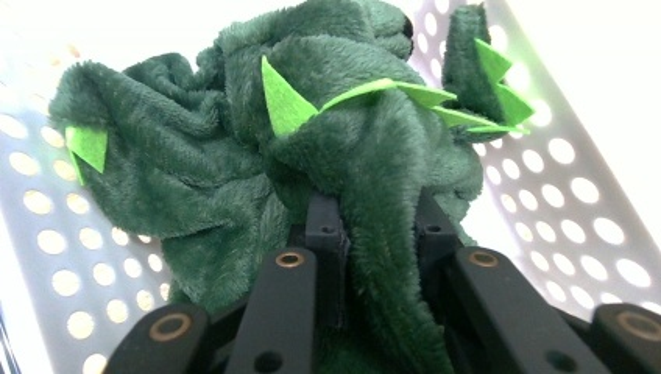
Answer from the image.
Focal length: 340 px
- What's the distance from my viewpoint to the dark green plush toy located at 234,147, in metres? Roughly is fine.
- About 0.14 m from the camera.
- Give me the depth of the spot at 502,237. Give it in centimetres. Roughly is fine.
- Estimated at 16 cm.
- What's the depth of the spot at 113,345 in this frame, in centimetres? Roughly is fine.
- It's 11 cm away.
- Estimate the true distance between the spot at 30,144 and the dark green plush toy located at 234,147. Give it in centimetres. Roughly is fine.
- About 7 cm apart.
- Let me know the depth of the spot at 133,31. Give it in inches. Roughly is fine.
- Roughly 7 in.
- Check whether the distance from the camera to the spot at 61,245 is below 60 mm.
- no
